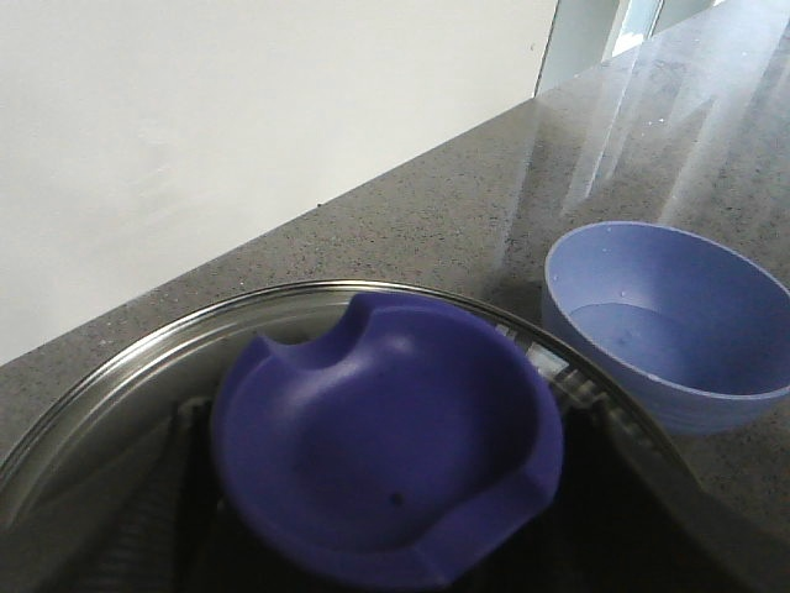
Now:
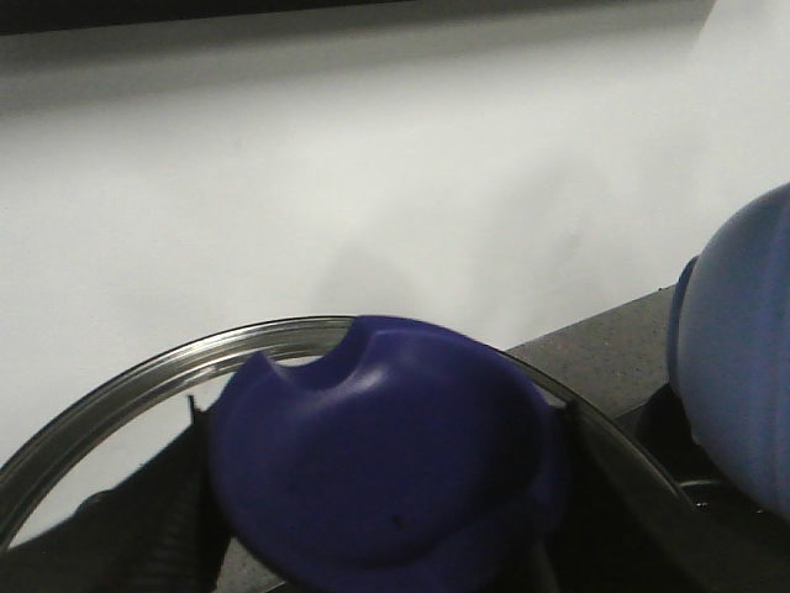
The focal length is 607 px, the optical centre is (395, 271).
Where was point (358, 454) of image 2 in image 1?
moved
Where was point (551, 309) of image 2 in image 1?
[156, 250]
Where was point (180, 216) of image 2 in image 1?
out of view
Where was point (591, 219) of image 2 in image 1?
[177, 119]
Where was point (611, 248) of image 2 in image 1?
[227, 159]
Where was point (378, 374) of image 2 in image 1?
moved
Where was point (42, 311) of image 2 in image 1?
out of view
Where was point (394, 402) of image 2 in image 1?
moved
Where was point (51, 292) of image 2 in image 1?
out of view
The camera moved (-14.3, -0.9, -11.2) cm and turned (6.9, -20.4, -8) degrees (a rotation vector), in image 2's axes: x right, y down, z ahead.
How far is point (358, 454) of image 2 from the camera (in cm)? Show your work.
Match in image 1: it moved, so can't triangulate
Depth by eye ≈ 10.9 cm
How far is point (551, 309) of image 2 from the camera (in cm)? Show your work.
Match in image 1: (156, 250)
Lens distortion: small
With the camera's turn undone = (156, 250) rotated by (-6.9, 20.4, 8) degrees = (383, 306)
Parallax in x = 383 - 551 = -168 px
Pixels from centre = 383 - 395 = -12 px
Depth = (focal length * move right - pixels from centre * move ahead) / parallax = (607 * (-14.3) - (-12) * (-11.2)) / (-168) = (-8680.1 - 134.4) / (-168) = -8814.5 / (-168) = 52.5 cm
